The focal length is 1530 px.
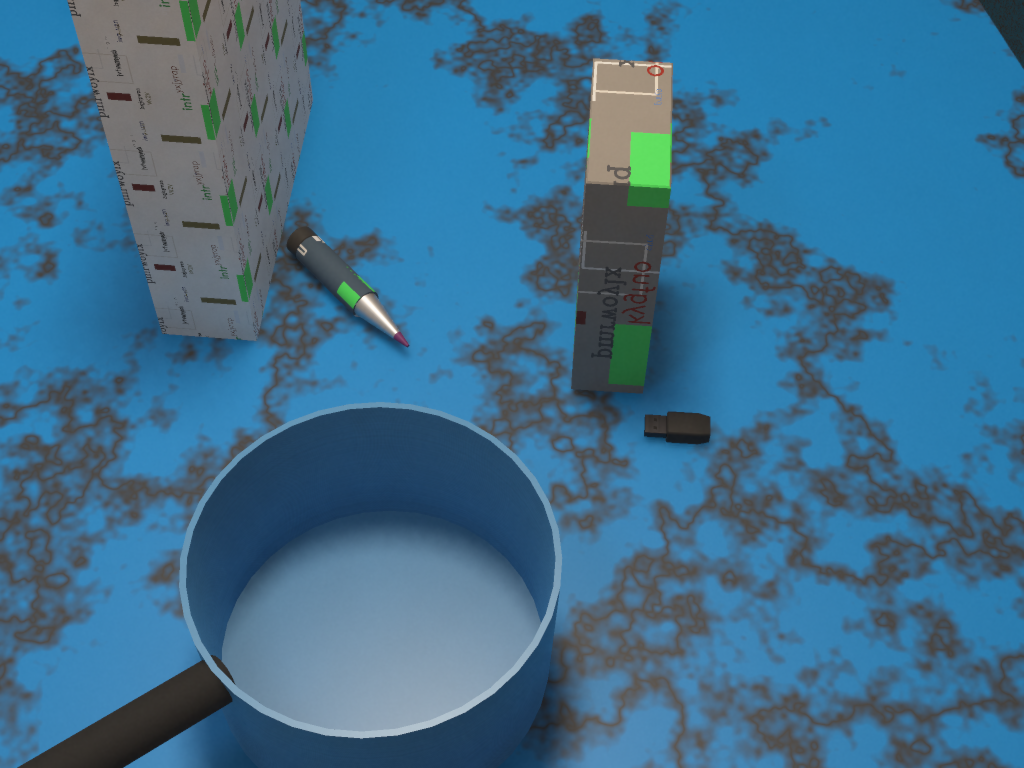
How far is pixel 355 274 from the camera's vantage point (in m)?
0.88

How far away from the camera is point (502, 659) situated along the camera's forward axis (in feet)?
2.46

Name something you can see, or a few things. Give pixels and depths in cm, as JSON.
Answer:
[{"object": "box", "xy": [622, 222], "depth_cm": 73.8}, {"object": "pot", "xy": [358, 601], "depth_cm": 76.9}]

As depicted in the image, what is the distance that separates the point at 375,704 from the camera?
2.416 feet

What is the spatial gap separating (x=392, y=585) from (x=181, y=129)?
0.816 ft

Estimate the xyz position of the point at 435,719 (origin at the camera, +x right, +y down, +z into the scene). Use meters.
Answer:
(-0.032, 0.140, 0.635)

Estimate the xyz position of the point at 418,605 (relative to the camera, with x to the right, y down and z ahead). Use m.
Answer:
(-0.047, 0.111, 0.768)

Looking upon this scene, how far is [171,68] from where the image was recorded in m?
0.70

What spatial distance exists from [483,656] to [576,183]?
32.7 cm

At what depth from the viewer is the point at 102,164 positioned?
3.116ft

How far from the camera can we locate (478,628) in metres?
0.76

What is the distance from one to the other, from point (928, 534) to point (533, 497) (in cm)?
22.9

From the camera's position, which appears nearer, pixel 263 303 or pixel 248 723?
pixel 248 723

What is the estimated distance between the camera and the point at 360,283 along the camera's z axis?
2.864ft

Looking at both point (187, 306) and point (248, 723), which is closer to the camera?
point (248, 723)

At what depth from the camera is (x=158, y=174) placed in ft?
2.50

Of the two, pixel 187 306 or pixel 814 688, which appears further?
pixel 187 306

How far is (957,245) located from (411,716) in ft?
1.44
